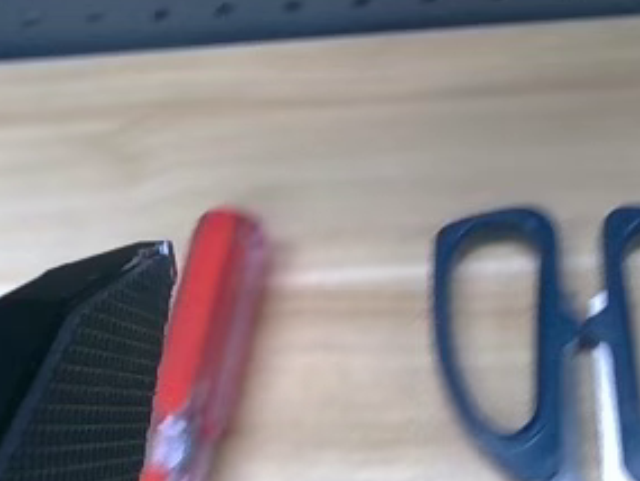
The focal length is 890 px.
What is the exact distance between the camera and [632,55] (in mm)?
281

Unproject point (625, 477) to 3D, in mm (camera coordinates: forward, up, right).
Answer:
(206, -56, 72)

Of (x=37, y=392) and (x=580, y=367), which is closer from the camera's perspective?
(x=37, y=392)

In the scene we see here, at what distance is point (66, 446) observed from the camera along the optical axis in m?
0.077

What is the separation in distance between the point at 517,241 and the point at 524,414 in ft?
0.169

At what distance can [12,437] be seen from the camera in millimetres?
69

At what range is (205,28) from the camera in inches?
12.43

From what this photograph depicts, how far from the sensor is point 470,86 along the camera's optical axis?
28.7 centimetres

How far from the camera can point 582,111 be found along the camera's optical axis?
0.893 ft

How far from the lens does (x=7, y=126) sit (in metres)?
0.317

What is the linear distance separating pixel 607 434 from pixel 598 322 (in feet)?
0.098

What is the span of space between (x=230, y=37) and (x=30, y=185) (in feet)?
0.279

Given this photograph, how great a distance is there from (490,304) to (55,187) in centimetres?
14.8

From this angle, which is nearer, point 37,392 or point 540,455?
point 37,392

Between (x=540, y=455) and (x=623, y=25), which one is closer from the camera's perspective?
(x=540, y=455)

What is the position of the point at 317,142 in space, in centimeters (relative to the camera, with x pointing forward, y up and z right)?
(28.5, 3.2, 0.0)

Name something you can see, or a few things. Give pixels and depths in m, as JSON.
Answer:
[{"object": "small red-handled screwdriver", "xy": [194, 362], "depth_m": 0.235}, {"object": "dark-blue-handled scissors", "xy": [589, 383], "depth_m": 0.224}]

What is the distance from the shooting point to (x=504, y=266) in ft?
0.814
